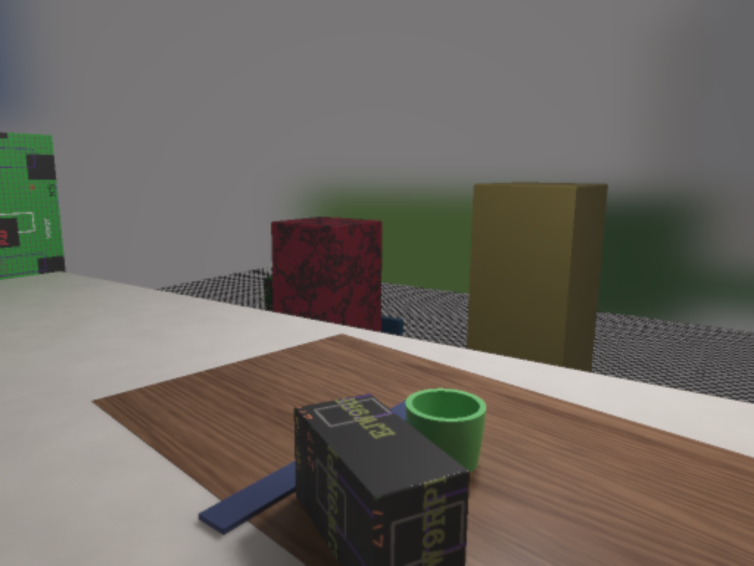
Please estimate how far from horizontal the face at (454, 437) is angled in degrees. 86°
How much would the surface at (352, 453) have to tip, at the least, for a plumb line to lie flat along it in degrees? 90°
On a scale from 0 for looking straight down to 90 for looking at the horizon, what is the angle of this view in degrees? 79°
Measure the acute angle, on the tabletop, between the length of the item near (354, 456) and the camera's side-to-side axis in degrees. 63°
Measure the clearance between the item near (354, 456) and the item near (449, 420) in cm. 3.3 centimeters
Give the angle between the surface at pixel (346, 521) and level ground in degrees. 90°
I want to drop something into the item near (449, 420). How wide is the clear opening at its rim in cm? 5.2 centimeters
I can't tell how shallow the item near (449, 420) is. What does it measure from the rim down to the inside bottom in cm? 4.0 centimeters
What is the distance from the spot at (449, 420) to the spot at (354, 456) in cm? 11.1 centimeters
